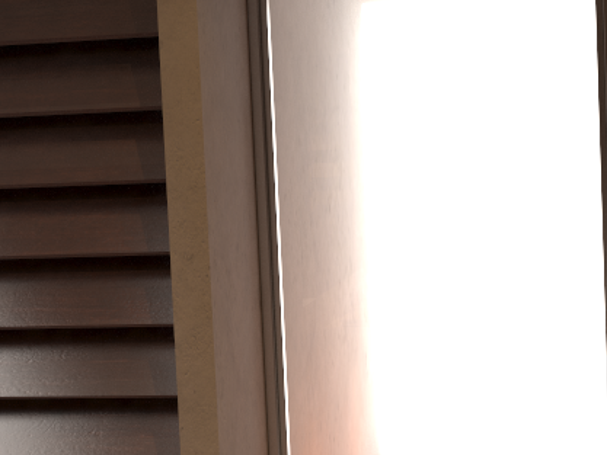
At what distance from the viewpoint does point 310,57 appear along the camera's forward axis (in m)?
3.62

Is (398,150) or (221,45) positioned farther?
(398,150)

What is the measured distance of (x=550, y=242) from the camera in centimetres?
352

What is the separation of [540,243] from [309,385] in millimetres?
774

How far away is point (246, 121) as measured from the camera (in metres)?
3.57

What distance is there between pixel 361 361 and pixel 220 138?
2.62ft

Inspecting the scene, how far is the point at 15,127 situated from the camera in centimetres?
353

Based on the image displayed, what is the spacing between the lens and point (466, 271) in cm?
358

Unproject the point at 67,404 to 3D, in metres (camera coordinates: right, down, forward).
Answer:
(-0.64, 0.49, 3.56)

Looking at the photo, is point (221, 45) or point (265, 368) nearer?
point (221, 45)

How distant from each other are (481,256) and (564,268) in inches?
9.0

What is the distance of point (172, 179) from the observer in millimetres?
3179

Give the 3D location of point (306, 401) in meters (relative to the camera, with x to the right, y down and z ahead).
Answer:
(0.01, 0.50, 3.70)

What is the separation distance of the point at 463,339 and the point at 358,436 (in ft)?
1.36

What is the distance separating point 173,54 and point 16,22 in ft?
1.78

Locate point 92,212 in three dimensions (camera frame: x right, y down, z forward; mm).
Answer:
(-563, -39, 3472)

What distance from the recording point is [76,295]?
11.4ft

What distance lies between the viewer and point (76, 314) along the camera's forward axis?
346 cm

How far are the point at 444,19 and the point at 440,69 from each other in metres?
0.14

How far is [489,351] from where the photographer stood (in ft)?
11.8
